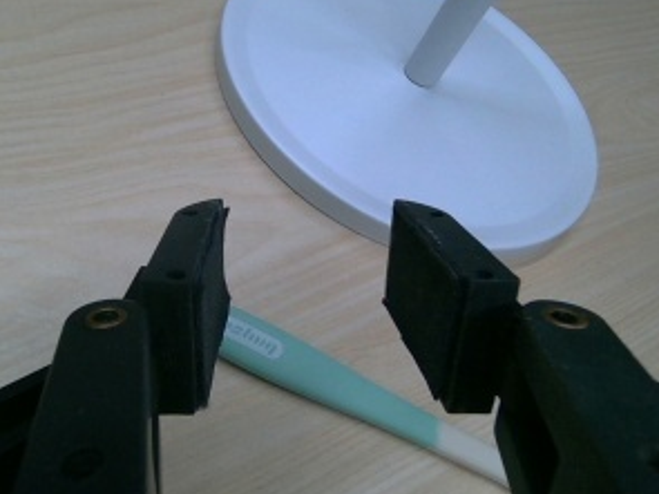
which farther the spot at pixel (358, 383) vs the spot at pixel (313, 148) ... the spot at pixel (313, 148)
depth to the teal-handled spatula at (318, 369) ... 15.9 centimeters
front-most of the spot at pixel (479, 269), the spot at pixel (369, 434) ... the spot at pixel (479, 269)
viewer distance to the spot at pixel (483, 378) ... 8.9 centimeters
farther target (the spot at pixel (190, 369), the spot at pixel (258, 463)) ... the spot at pixel (258, 463)
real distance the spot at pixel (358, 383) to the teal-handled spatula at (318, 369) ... 1.5 centimeters
